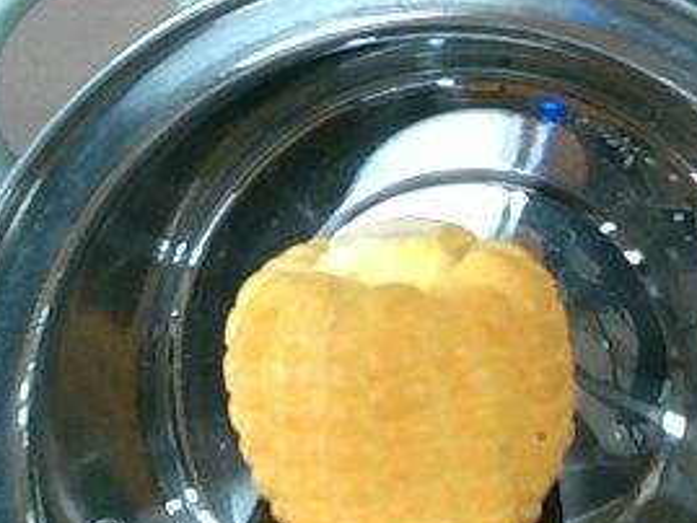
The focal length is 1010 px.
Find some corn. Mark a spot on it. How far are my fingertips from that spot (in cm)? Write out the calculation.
Where the fingertips would meet: at (422, 513), depth ≈ 16.4 cm
Corn: at (397, 363), depth ≈ 13.2 cm
Forward = object depth - fingertip depth = 13.2 - 16.4 = -3.2 cm
Right of the fingertips ≈ -0.1 cm
Down from the fingertips ≈ -3.1 cm
Total distance = sqrt(forward^2 + right^2 + down^2) = sqrt((-3.2)^2 + (-0.1)^2 + (-3.1)^2) = 4.5 cm
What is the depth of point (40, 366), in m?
0.24
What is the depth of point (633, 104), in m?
0.26
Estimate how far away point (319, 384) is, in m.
0.13
